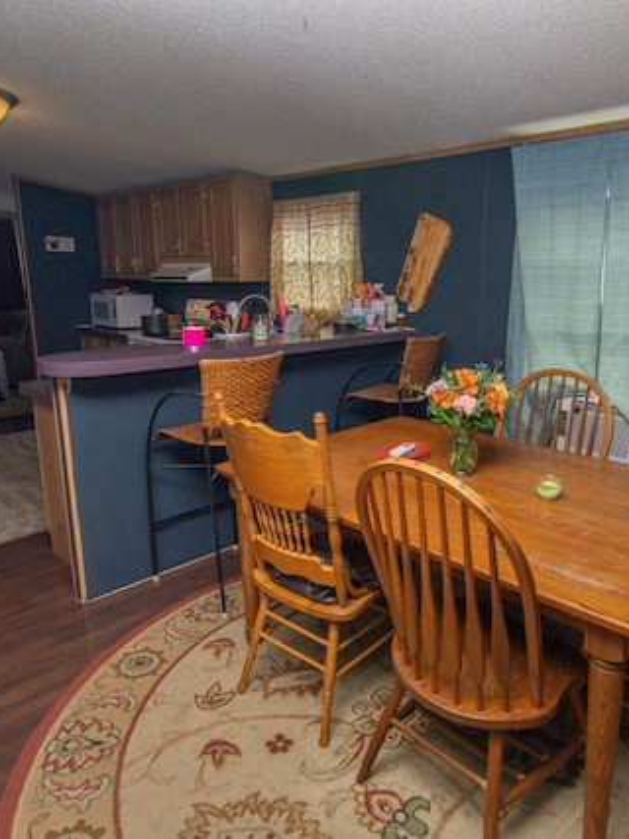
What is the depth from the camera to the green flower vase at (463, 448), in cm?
195.0
